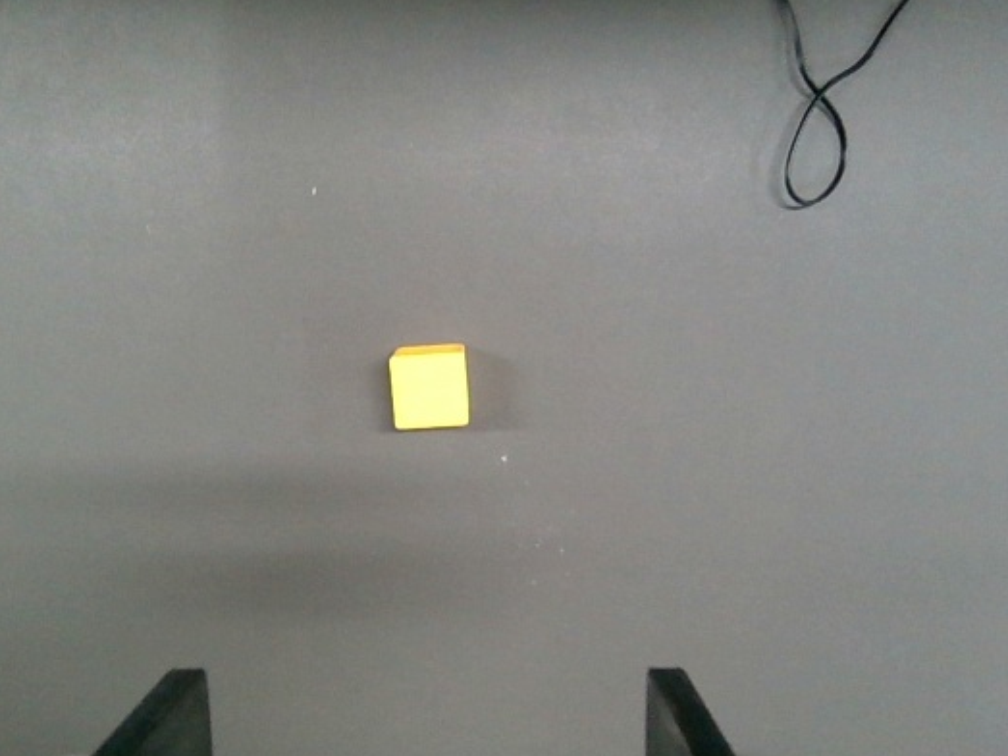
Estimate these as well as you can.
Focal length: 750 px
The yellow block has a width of fifty millimetres.
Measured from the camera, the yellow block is four hundred ninety-seven millimetres away.
